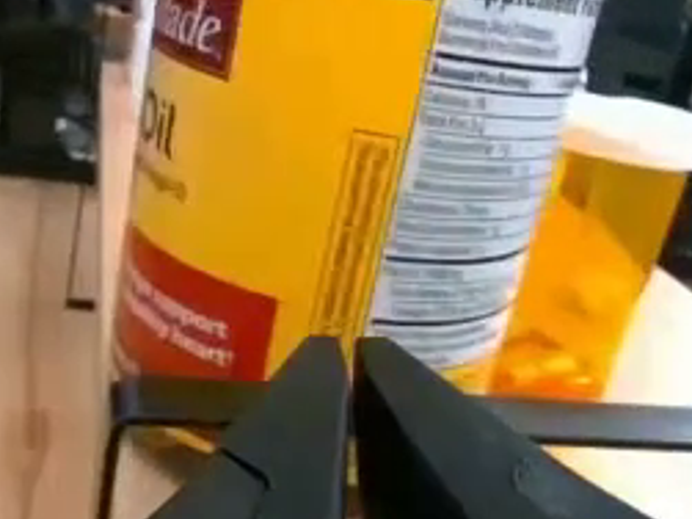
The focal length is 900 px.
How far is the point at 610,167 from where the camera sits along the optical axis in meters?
0.196

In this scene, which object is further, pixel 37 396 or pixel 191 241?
pixel 37 396

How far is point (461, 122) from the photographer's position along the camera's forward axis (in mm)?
140

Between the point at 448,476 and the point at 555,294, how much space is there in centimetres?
13.9

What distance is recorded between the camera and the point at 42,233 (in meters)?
0.616

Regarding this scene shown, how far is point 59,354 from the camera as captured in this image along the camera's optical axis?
0.468 metres

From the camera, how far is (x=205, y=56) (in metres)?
0.139

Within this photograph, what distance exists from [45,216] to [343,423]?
60.5cm

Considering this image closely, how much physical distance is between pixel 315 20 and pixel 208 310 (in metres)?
0.049

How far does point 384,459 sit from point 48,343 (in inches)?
16.51

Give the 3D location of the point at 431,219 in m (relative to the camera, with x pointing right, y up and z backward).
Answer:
(0.013, 0.006, -0.144)

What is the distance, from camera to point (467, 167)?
0.143 meters

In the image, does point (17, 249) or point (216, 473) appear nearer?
point (216, 473)

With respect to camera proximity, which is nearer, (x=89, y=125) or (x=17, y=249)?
(x=17, y=249)

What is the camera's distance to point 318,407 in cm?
8.5

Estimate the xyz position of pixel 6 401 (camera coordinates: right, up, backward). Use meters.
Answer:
(-0.160, -0.067, -0.416)

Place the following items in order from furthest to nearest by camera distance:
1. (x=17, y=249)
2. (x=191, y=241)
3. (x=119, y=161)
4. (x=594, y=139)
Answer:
(x=17, y=249), (x=119, y=161), (x=594, y=139), (x=191, y=241)

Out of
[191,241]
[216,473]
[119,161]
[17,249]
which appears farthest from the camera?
[17,249]

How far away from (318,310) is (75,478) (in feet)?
0.882

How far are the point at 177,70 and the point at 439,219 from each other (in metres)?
0.048

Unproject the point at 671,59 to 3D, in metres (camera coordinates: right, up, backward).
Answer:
(1.610, 0.999, -4.587)

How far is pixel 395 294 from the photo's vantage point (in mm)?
146

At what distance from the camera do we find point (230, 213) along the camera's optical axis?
14.2cm
